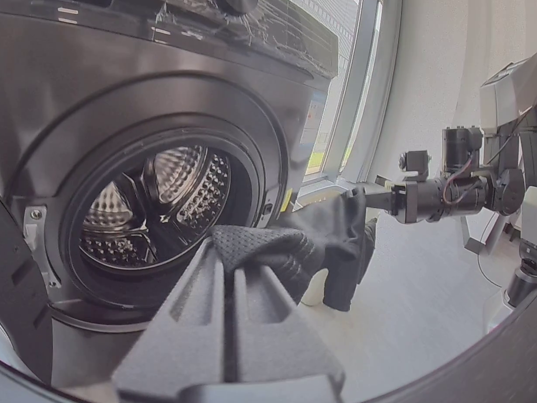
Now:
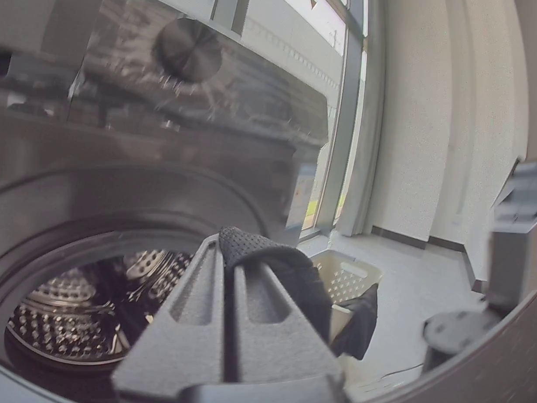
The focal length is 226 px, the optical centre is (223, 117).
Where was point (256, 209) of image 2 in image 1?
[278, 122]
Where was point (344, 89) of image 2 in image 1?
[358, 38]
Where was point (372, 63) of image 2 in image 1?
[388, 14]
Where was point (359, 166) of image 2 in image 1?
[368, 116]
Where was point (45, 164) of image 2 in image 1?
[136, 72]
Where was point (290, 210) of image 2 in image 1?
[303, 130]
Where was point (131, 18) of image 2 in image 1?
out of view
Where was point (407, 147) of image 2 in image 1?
[416, 101]
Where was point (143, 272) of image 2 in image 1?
[173, 195]
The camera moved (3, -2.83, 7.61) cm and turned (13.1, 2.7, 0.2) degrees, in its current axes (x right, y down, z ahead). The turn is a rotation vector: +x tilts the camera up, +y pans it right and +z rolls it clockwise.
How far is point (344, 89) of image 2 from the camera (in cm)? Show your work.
In image 1: (358, 38)
Lens distortion: too large to triangulate
Depth by eye ≈ 193.8 cm
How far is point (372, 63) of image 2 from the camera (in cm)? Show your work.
In image 1: (388, 14)
Lens distortion: too large to triangulate
Depth by eye ≈ 200.2 cm
